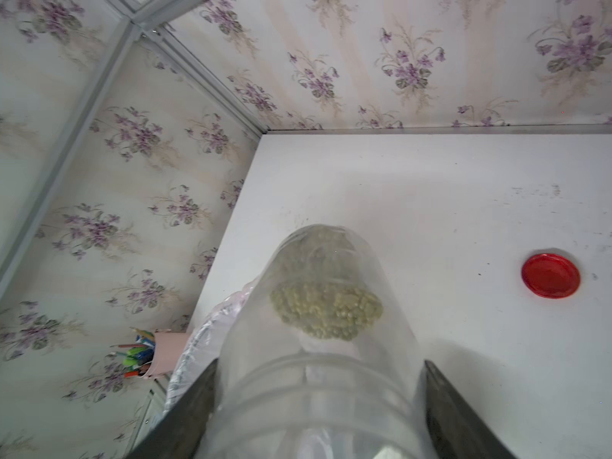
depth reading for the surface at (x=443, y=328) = 41.3 cm
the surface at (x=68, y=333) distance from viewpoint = 61.2 cm
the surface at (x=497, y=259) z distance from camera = 39.9 cm
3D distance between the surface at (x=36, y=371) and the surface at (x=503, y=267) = 92.6 cm
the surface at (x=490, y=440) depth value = 5.7 cm
